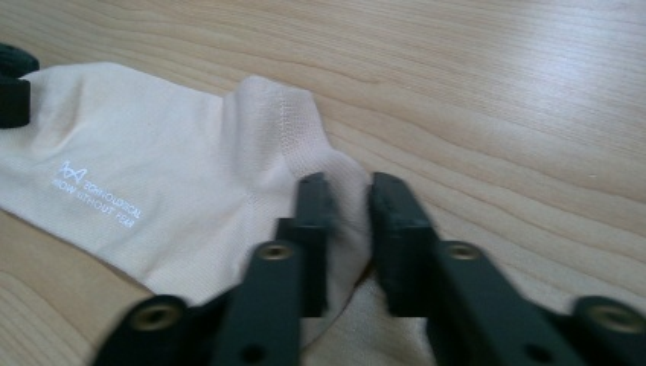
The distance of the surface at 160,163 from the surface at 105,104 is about 6 cm.
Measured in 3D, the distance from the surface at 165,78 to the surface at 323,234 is 14 cm.
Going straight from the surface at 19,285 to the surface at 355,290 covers 12 cm.
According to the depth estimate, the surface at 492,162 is 12 cm from the camera.
